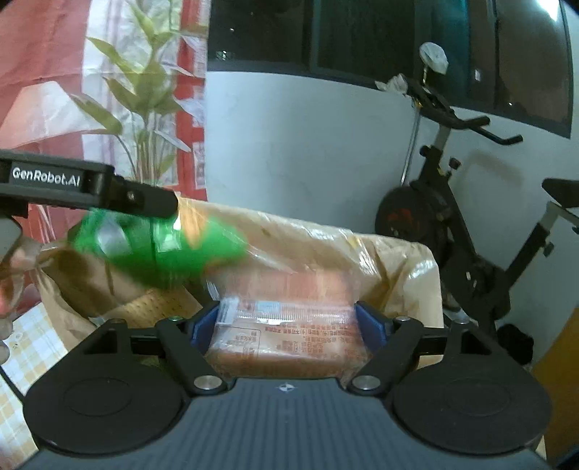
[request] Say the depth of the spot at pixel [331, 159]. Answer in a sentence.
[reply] The distance between the lens and the spot at pixel [331, 159] is 125.7 cm.
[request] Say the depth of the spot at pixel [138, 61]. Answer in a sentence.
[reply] The distance between the lens and the spot at pixel [138, 61] is 46.9 cm.
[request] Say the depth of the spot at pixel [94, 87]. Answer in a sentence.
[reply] The distance between the lens and the spot at pixel [94, 87] is 40.2 cm.
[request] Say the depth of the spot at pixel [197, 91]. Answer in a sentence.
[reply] The distance between the lens and the spot at pixel [197, 91] is 66.0 cm.
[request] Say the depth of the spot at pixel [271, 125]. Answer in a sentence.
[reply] The distance between the lens and the spot at pixel [271, 125] is 107.9 cm.
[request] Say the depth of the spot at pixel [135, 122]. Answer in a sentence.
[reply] The distance between the lens and the spot at pixel [135, 122] is 53.7 cm.
